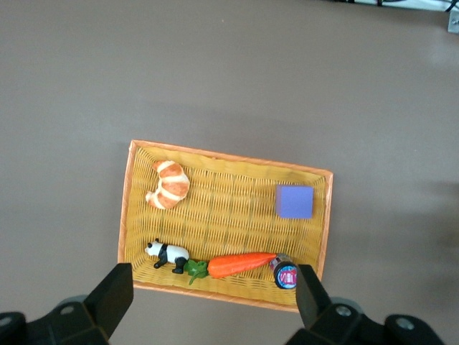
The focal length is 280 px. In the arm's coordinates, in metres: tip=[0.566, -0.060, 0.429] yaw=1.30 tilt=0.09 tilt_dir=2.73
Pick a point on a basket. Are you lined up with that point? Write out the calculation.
Basket: pixel (226, 215)
Where the gripper would land: (225, 205)
Error right in the image ≈ 0.004 m
Error up in the image ≈ -0.022 m
Image right, in the arm's axes = (cos(yaw), sin(yaw)) = (cos(1.30), sin(1.30)) = (0.267, 0.964)
Image up, in the arm's axes = (-sin(yaw), cos(yaw)) = (-0.964, 0.267)
Move = error right * image right + error up * image up = 0.004 * (0.267, 0.964) + (-0.022) * (-0.964, 0.267) = (0.022, -0.002) m
Target = tip + move = (0.566, -0.060) + (0.022, -0.002) = (0.588, -0.062) m
Length of the move = sqrt(0.022^2 + (-0.002)^2) = 0.022 m
Lined up (within 0.02 m)? 0.022 >= 0.02, so no
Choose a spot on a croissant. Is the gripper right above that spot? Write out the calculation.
Croissant: pixel (173, 188)
Where the gripper would land: (225, 205)
Error right in the image ≈ -0.099 m
Error up in the image ≈ 0.040 m
Image right, in the arm's axes = (cos(yaw), sin(yaw)) = (cos(1.30), sin(1.30)) = (0.267, 0.964)
Image up, in the arm's axes = (-sin(yaw), cos(yaw)) = (-0.964, 0.267)
Move = error right * image right + error up * image up = -0.099 * (0.267, 0.964) + 0.040 * (-0.964, 0.267) = (-0.065, -0.085) m
Target = tip + move = (0.566, -0.060) + (-0.065, -0.085) = (0.501, -0.145) m
Length of the move = sqrt((-0.065)^2 + (-0.085)^2) = 0.107 m
Lined up (within 0.02 m)? 0.107 >= 0.02, so no
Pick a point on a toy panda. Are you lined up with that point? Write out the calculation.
Toy panda: pixel (173, 254)
Where the gripper would land: (225, 205)
Error right in the image ≈ -0.106 m
Error up in the image ≈ -0.095 m
Image right, in the arm's axes = (cos(yaw), sin(yaw)) = (cos(1.30), sin(1.30)) = (0.267, 0.964)
Image up, in the arm's axes = (-sin(yaw), cos(yaw)) = (-0.964, 0.267)
Move = error right * image right + error up * image up = -0.106 * (0.267, 0.964) + (-0.095) * (-0.964, 0.267) = (0.063, -0.128) m
Target = tip + move = (0.566, -0.060) + (0.063, -0.128) = (0.629, -0.188) m
Length of the move = sqrt(0.063^2 + (-0.128)^2) = 0.143 m
Lined up (within 0.02 m)? 0.143 >= 0.02, so no
